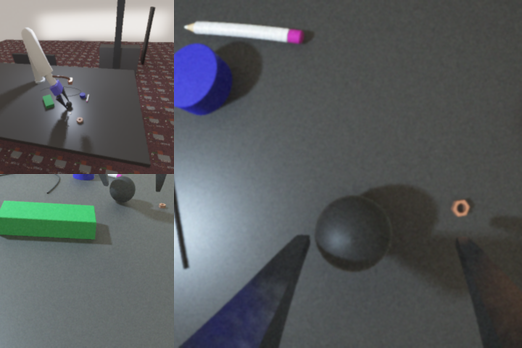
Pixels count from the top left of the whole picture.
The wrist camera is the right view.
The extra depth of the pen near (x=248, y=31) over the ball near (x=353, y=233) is 40 mm.
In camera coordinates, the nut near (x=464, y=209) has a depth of 185 mm.
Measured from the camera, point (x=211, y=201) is 193 mm away.
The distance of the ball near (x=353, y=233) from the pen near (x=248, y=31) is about 150 mm.
